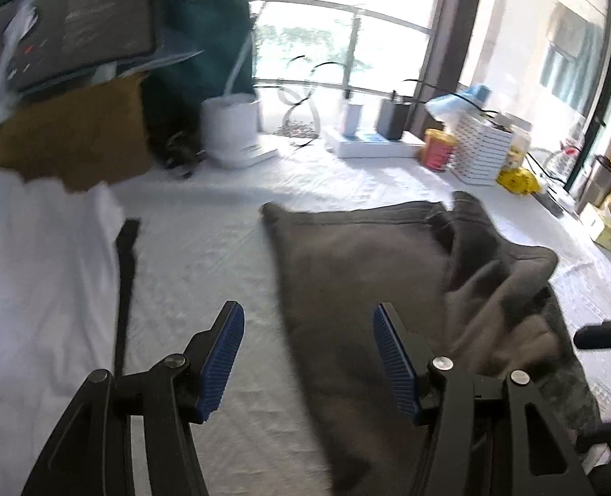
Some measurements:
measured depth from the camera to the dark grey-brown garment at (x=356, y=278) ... 0.219 m
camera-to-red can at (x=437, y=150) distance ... 0.407 m
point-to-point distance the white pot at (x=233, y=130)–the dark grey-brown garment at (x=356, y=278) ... 0.259 m
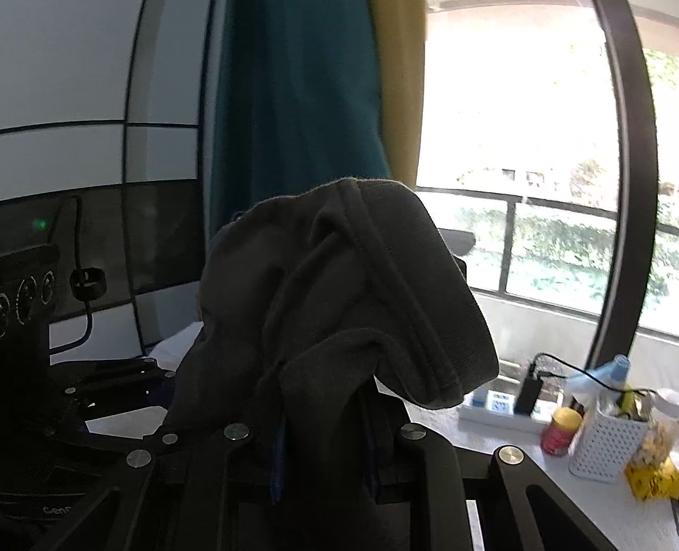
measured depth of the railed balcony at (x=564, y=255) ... 1.631 m
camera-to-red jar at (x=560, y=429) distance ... 0.360 m
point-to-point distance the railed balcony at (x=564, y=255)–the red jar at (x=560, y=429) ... 1.673 m
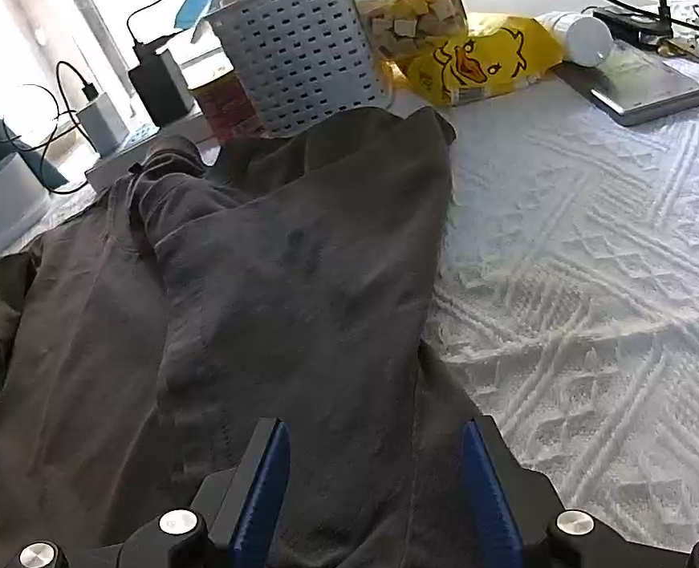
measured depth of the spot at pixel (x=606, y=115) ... 0.237 m
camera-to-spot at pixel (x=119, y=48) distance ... 1.833 m
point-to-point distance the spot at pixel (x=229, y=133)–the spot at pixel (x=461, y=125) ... 0.200 m
